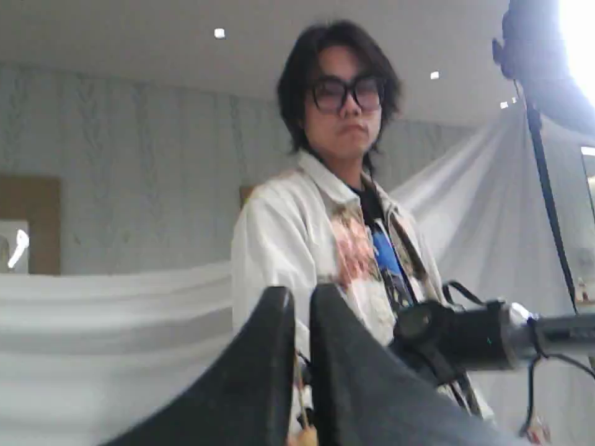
Give me the range from the camera to the spot at pixel (x=186, y=46). Use a full sentence. -> The distance from the camera to the spot at pixel (x=186, y=46) is 3.41 meters.
How far is the spot at pixel (x=506, y=408) away from the spot at pixel (x=123, y=302)? Use a full sentence. -> The vector from the spot at pixel (x=506, y=408) to the spot at pixel (x=123, y=302) has a length of 1.33 meters.
Work out how far the spot at pixel (x=506, y=408) is from the camera's viewpoint. Use a full sentence. -> The spot at pixel (x=506, y=408) is at a depth of 1.92 meters.
The spot at pixel (x=18, y=57) vs the spot at pixel (x=497, y=365), which is nearer the lens? Use a full sentence. -> Comparing the spot at pixel (x=18, y=57) with the spot at pixel (x=497, y=365), the nearer to the camera is the spot at pixel (x=497, y=365).
In the actual world, the spot at pixel (x=523, y=266) is how far from the spot at pixel (x=497, y=365)? Use a full sentence. -> A string stretched from the spot at pixel (x=523, y=266) to the spot at pixel (x=497, y=365) would measure 1.63 meters.
Distance between the spot at pixel (x=127, y=155) and the spot at pixel (x=18, y=57) please
Use a full sentence. -> distance from the spot at pixel (x=127, y=155) to the spot at pixel (x=18, y=57) is roughly 0.86 meters
